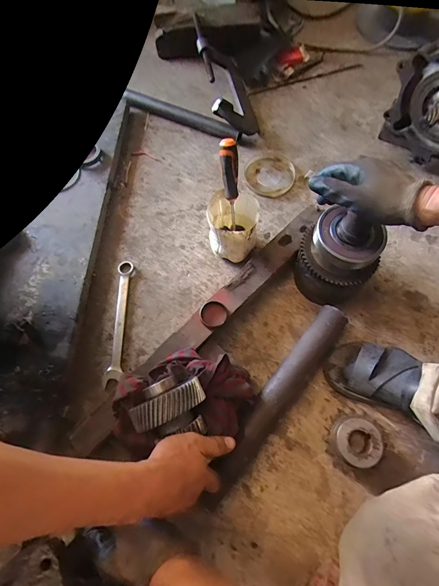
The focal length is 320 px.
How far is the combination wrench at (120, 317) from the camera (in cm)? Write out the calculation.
Edges: (124, 261), (106, 389)
Physical size across the line of sight ≈ 24.8 cm
Size in the image = √((124 − 106)² + (389 − 261)²) = 129 px
Distance from the camera = focal length × physical size / size in the image = 320 × 24.8 / 129 = 61.5 cm
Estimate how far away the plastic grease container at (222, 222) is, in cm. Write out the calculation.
Edges: (240, 192), (240, 262)
Physical size across the line of sight ≈ 13.6 cm
Size in the image = 262 − 192 = 70 px
Distance from the camera = focal length × physical size / size in the image = 320 × 13.6 / 70 = 62.2 cm
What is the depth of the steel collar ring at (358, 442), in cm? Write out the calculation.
Edges: (358, 416), (358, 468)
Physical size across the line of sight ≈ 8.6 cm
Size in the image = 468 − 416 = 52 px
Distance from the camera = focal length × physical size / size in the image = 320 × 8.6 / 52 = 52.9 cm
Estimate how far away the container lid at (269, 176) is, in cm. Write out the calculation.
Edges: (243, 175), (296, 175)
Physical size across the line of sight ≈ 12.4 cm
Size in the image = 296 − 243 = 53 px
Distance from the camera = focal length × physical size / size in the image = 320 × 12.4 / 53 = 74.9 cm
